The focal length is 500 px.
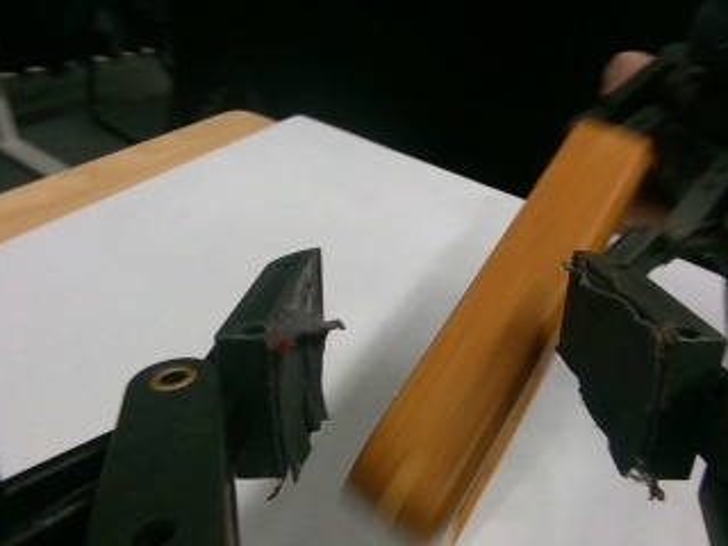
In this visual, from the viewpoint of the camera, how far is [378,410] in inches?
11.59

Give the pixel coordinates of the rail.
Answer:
[510,331]

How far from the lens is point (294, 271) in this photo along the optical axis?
0.311ft

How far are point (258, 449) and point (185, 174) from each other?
437 millimetres

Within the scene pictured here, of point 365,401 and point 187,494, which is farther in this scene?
point 365,401

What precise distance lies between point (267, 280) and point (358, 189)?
40.9 centimetres

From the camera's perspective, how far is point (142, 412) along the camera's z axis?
6.3cm

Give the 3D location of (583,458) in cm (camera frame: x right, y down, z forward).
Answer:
(13.0, 11.0, 28.3)

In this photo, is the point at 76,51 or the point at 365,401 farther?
the point at 76,51

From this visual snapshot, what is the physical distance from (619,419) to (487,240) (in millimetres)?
385

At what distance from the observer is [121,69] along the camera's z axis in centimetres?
224.8

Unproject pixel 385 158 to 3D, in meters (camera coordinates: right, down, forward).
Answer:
(0.025, -0.129, 0.556)

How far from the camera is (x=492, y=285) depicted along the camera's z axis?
158 millimetres

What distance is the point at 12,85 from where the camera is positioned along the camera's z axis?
6.476ft

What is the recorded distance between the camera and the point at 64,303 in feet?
1.082

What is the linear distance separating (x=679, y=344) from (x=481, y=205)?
1.472 ft

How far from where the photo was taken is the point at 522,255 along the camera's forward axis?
0.529ft

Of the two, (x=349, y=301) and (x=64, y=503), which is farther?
(x=349, y=301)
